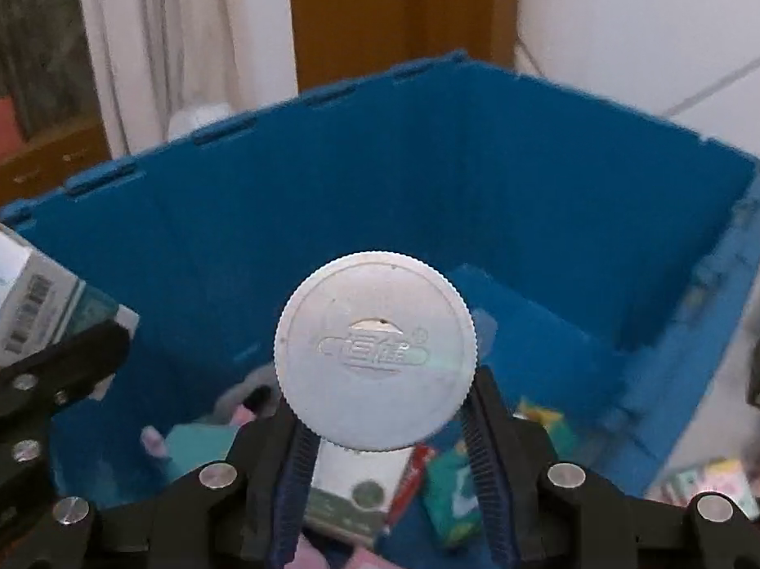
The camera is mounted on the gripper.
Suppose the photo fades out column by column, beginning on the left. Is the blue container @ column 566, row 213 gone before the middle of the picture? no
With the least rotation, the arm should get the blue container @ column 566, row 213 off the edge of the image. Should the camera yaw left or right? left
